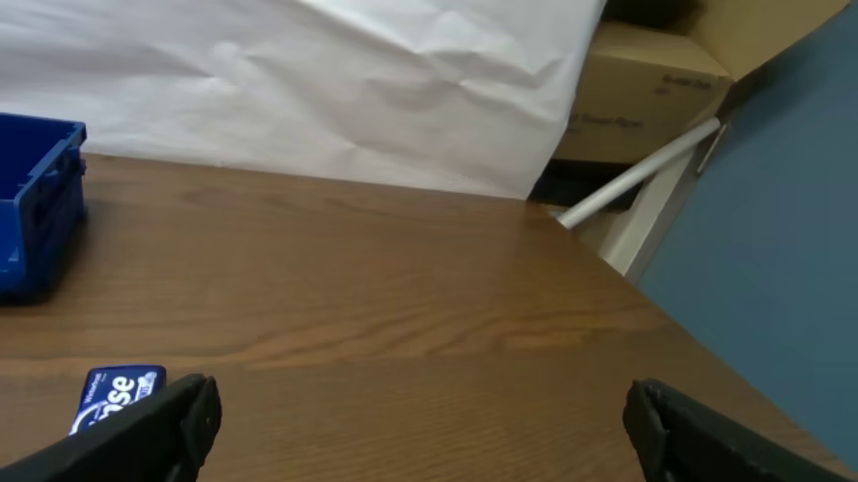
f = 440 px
1. To retreat from the blue box at <43, 212>, should a gripper at the image's centre head right or left in the picture? Format: JSON
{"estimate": "right"}
2. If I flick the blue packet at <124, 383> sideways toward whichever left-or-right border of the image is closest, does it go right or left? Format: JSON
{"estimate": "left"}
3. If you covered the left half of this photo with your hand, would most of the blue packet at <124, 383> still be visible? Format: JSON
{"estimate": "no"}
